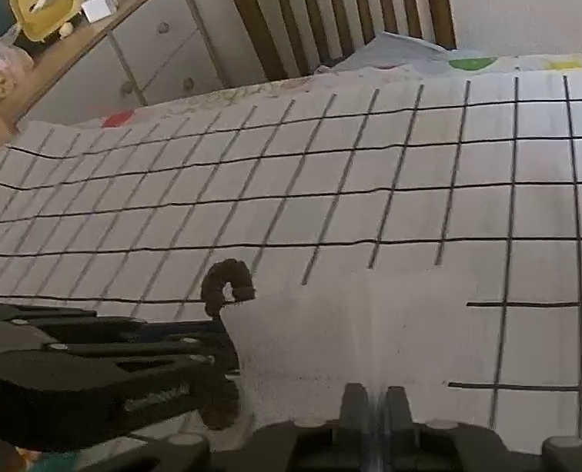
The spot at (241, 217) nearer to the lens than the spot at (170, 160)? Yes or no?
yes

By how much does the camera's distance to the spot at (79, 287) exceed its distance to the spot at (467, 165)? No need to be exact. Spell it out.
six centimetres

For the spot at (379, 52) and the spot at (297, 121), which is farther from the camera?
the spot at (379, 52)

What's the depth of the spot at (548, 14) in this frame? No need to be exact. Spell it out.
one hundred centimetres

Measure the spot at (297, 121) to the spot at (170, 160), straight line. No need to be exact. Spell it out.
twelve centimetres

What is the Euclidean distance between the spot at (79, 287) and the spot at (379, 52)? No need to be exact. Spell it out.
seventy-four centimetres

